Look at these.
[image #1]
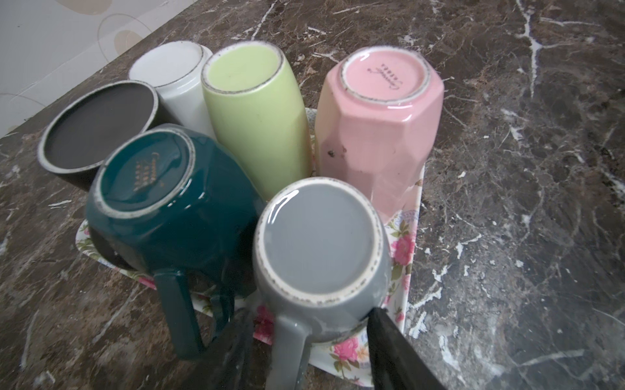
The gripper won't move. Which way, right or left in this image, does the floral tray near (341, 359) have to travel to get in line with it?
left
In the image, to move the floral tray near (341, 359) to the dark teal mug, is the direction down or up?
up
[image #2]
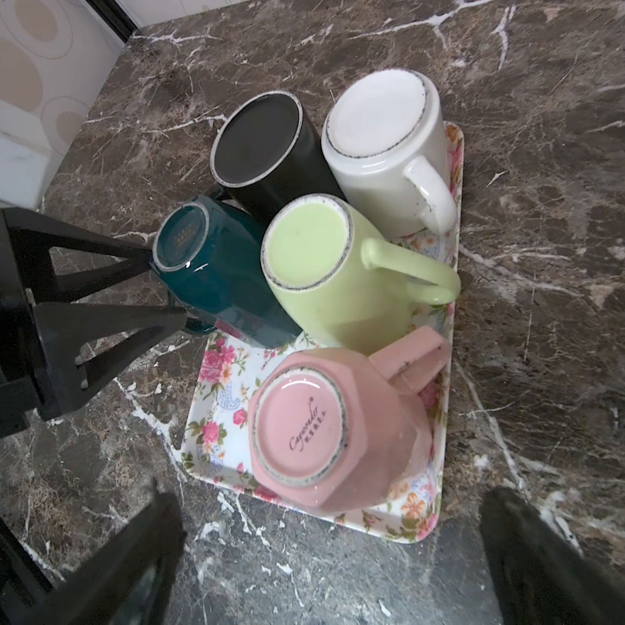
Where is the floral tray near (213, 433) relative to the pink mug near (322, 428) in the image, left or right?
left
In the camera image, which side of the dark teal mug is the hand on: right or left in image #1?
right
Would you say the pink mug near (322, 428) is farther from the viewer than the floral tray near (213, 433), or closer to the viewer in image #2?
closer
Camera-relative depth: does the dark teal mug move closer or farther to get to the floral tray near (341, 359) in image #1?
farther
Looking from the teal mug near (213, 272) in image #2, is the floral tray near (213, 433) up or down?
down
